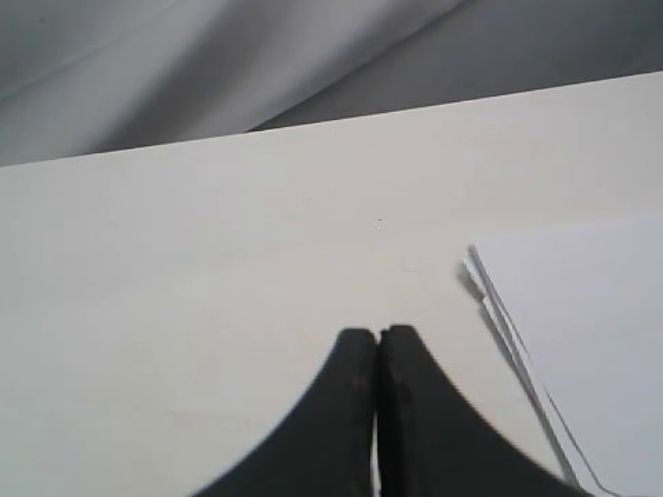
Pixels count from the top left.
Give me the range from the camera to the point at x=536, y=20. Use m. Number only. 1.050
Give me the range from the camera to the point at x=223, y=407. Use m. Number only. 0.381
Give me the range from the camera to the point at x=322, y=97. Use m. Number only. 1.034
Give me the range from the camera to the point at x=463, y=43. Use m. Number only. 1.042
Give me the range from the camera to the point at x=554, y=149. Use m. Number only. 0.600
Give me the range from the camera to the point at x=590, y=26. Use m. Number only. 1.077
